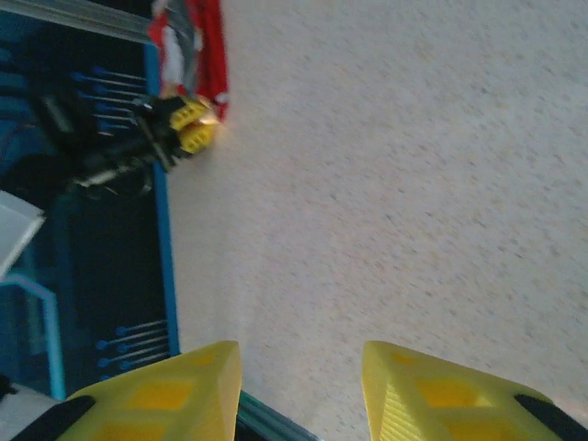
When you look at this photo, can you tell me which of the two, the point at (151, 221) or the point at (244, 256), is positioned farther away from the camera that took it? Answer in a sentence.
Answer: In this photo, of the point at (151, 221) and the point at (244, 256), the more distant one is the point at (151, 221).
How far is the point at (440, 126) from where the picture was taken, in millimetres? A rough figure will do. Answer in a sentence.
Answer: The point at (440, 126) lies at roughly 282 mm from the camera.
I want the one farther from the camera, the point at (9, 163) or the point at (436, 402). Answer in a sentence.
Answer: Of the pair the point at (9, 163) and the point at (436, 402), the one farther out is the point at (9, 163).
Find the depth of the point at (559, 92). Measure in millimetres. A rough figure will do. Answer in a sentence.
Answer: The point at (559, 92) lies at roughly 221 mm from the camera.
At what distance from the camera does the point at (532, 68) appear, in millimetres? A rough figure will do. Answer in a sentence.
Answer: Along the camera's viewing axis, the point at (532, 68) is 231 mm out.
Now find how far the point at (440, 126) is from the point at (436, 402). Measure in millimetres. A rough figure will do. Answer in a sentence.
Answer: As the crow flies, the point at (436, 402) to the point at (440, 126) is 253 mm.
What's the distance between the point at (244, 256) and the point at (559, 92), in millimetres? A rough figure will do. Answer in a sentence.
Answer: The 3D distance between the point at (244, 256) and the point at (559, 92) comes to 400 mm.
